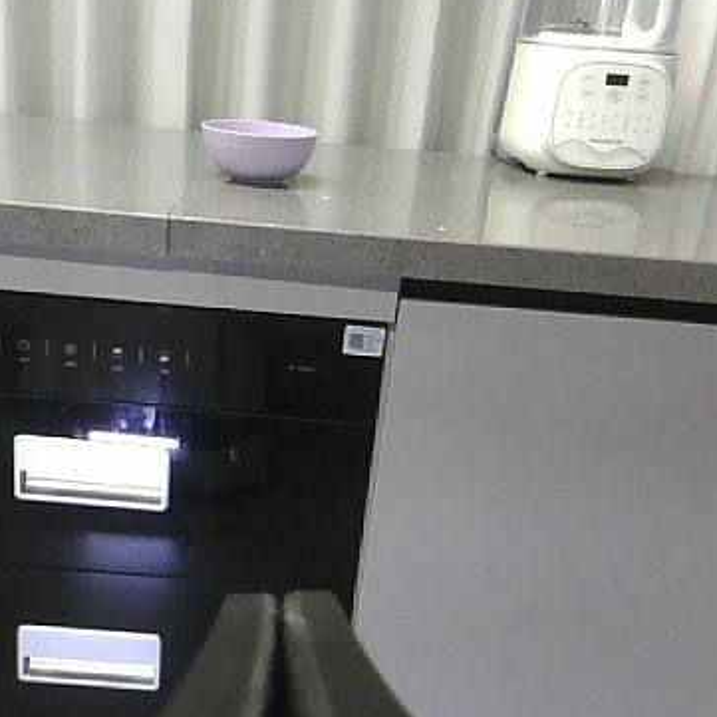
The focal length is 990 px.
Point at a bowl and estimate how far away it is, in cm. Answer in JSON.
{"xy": [255, 151], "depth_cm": 108.7}
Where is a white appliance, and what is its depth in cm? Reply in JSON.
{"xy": [594, 54], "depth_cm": 127.6}
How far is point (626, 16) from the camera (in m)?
1.317
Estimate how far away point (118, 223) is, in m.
0.936
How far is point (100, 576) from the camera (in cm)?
111.4
